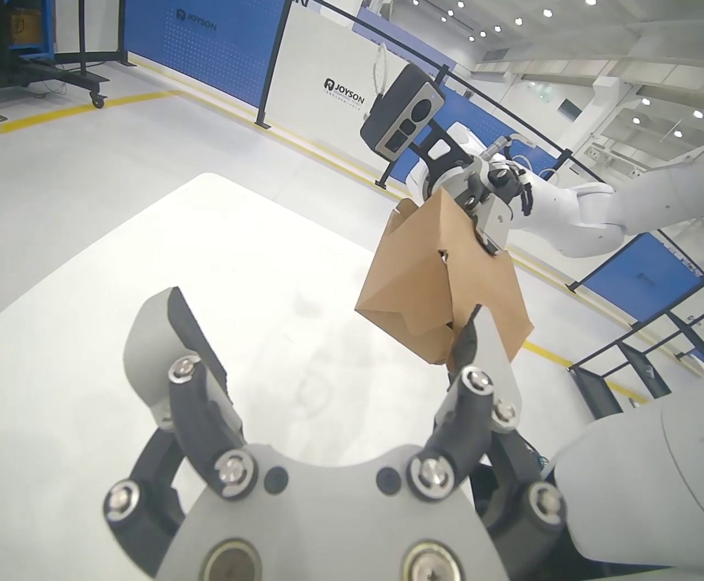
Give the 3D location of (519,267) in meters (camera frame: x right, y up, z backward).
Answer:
(2.159, 0.334, -3.033)

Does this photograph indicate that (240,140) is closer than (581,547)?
No

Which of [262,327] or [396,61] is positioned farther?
[396,61]

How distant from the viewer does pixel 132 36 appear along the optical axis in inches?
89.63

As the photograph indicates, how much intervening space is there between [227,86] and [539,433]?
374.9cm

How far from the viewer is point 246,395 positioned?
0.303 m

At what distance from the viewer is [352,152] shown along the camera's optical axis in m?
2.776

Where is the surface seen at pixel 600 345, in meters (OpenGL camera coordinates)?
(2.632, -0.500, -2.456)

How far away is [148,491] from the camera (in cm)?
6.3

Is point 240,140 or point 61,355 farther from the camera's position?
point 240,140

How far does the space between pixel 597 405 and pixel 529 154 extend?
2.281m

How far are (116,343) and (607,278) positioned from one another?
453.4 cm

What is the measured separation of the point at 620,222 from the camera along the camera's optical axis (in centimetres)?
37.7

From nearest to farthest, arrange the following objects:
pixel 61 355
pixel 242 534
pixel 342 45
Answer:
pixel 242 534 < pixel 61 355 < pixel 342 45

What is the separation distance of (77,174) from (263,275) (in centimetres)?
151.0

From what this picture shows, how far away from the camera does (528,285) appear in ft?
9.016

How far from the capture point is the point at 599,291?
125.31 inches

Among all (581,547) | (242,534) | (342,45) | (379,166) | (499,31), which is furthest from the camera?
(499,31)

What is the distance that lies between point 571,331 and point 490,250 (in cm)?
311.6

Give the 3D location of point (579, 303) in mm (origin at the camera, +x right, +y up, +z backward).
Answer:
(2941, -95, -3028)

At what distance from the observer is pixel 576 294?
3194 millimetres

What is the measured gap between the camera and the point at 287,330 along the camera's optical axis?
390 millimetres

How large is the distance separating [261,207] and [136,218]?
9.38 inches
